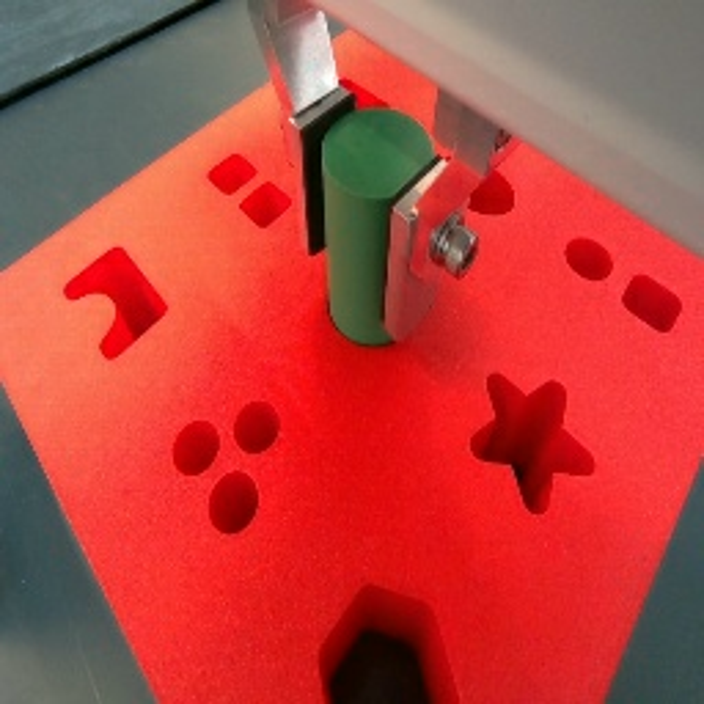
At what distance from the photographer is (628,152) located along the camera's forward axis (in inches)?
2.40

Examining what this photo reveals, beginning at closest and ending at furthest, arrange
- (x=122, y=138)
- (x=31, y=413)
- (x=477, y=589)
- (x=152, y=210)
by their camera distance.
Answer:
(x=477, y=589) < (x=31, y=413) < (x=152, y=210) < (x=122, y=138)

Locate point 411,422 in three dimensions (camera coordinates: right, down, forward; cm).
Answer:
(2.3, 1.8, 14.4)

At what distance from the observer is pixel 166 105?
319 millimetres

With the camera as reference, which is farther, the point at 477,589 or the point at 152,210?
the point at 152,210

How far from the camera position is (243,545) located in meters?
0.128

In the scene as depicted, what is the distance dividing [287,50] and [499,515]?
0.121 meters

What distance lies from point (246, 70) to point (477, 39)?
313 millimetres

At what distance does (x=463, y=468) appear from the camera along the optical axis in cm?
13.6

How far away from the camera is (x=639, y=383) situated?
148 mm

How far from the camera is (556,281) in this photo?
170 millimetres

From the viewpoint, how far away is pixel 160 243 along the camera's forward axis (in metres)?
0.186

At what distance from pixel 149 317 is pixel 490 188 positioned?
16.3cm

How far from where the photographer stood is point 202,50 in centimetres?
35.3

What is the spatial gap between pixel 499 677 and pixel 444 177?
0.098 meters

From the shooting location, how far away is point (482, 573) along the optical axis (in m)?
0.122

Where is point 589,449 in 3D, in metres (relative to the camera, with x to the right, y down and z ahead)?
(0.079, 0.024, 0.138)

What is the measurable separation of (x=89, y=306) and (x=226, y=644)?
0.381 feet

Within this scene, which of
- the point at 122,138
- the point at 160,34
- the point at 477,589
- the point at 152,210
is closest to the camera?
the point at 477,589

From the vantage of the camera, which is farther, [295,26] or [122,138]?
[122,138]

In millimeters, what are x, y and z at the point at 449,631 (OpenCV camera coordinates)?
(29, 57, 116)

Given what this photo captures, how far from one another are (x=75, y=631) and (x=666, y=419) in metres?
0.222
